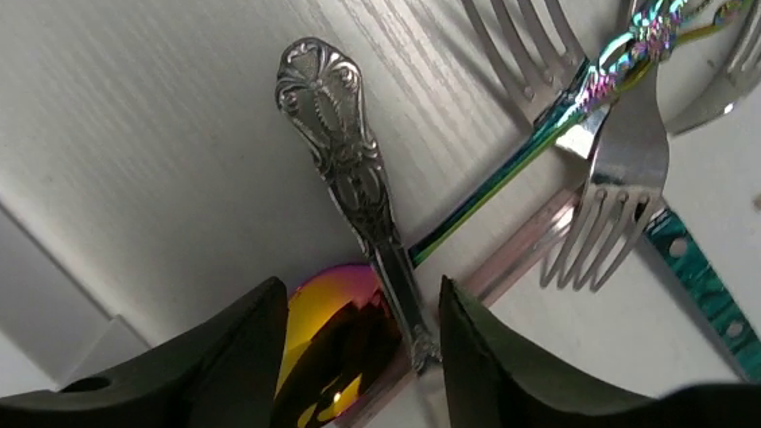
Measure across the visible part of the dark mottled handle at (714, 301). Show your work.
Physical span: about 1.2 cm
Edges: (701, 311), (728, 292)
Apparent span = sqrt((728 - 701)^2 + (311 - 292)^2) = 33 px
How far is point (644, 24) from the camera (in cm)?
14.7
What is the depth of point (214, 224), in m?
0.168
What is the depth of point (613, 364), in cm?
20.2
